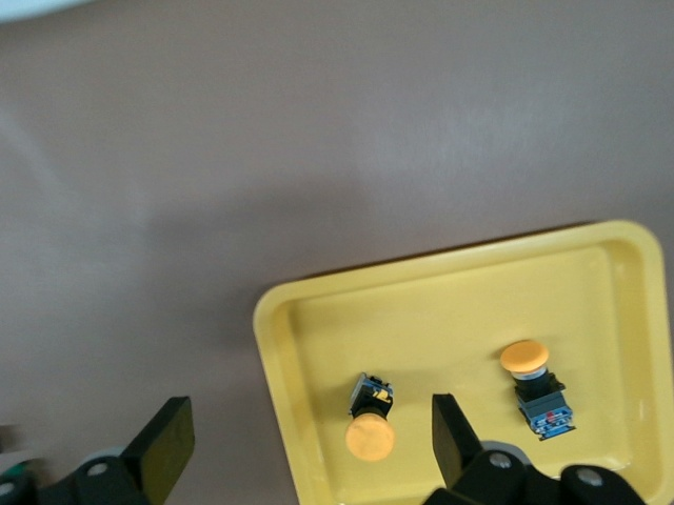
The z-distance from the camera to the point at (435, 270) is 334 mm.
The z-distance from the camera to the point at (329, 302) is 371 mm.
The z-distance from the camera to the point at (60, 36) is 347 mm.
The z-distance from the camera to the point at (403, 385) is 381 mm.
The z-distance from the camera to the point at (337, 44) is 331 mm.
